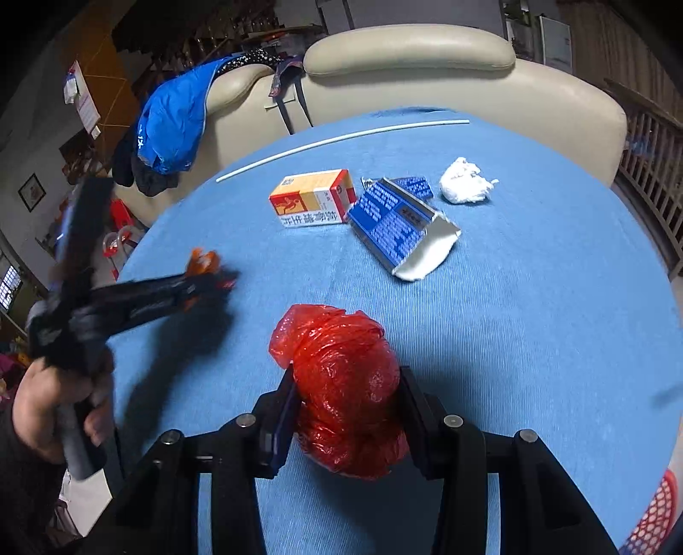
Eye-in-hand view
Question: Tell me the distance from the viewpoint to the crumpled red plastic bag at (x=342, y=384).
Answer: approximately 9.1 centimetres

Question: Where along the depth axis is the blue jacket at (x=171, y=124), counting from the camera?
Answer: approximately 54.3 centimetres

Question: Please compute the straight-line distance between the blue jacket at (x=171, y=124) and the torn blue box at (x=397, y=222).
Answer: approximately 83.5 centimetres

Question: Is the torn blue box at (x=397, y=222) or the white tissue wad at (x=465, y=182) the nearer one?
Answer: the torn blue box

Question: Checking: how far is the yellow-and-red carton at (x=314, y=199) from my camera right now?
Answer: approximately 24.6 centimetres

Question: The surface at (x=175, y=214) is how far from the camera?
Answer: approximately 41.8 centimetres

Question: What distance separates the surface at (x=386, y=436) from the camera?
Answer: approximately 9.2 centimetres

